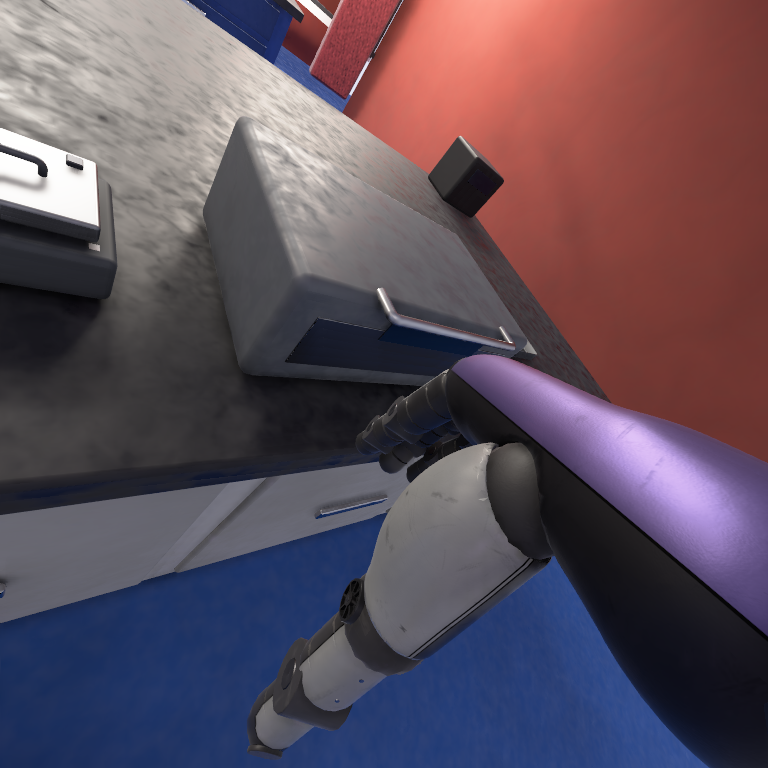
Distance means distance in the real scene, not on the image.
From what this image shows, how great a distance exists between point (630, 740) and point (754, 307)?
8.196ft

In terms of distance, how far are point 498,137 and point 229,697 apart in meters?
4.335

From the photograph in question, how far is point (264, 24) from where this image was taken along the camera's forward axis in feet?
8.938

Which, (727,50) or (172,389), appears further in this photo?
(727,50)

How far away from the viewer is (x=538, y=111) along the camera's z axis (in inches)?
127.31

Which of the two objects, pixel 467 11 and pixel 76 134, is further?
pixel 467 11

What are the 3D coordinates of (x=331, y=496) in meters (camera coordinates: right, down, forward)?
(-0.137, 0.293, 0.960)

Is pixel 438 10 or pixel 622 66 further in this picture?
pixel 438 10

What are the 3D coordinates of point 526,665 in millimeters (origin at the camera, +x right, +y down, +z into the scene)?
(673, 1329, 1741)

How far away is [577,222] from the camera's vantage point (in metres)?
2.961

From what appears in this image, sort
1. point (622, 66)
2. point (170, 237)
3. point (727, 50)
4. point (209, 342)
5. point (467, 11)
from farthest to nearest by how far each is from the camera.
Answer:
point (467, 11) → point (622, 66) → point (727, 50) → point (170, 237) → point (209, 342)

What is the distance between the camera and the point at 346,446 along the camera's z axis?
0.586m

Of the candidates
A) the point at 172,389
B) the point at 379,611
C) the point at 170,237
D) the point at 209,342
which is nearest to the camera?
the point at 379,611

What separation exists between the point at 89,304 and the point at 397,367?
0.455m

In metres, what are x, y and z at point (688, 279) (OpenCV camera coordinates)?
(2.019, -0.693, 2.445)

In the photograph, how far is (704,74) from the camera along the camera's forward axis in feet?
7.982

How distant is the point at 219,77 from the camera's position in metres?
1.114

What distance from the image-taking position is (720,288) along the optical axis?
91.73 inches

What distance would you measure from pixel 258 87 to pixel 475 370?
156.7 cm

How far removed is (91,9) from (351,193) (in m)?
0.862

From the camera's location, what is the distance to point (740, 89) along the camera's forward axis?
2.304 meters

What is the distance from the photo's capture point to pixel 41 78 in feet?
2.085
